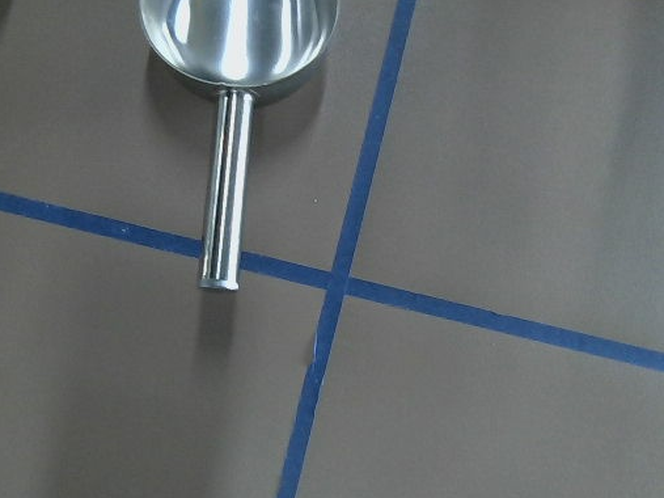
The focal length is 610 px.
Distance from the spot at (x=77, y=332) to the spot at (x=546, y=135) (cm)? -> 27.6 cm
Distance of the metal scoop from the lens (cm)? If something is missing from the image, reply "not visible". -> 31.1 cm
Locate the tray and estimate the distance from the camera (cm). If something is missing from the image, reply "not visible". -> not visible
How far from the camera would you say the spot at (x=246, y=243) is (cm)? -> 32.5 cm
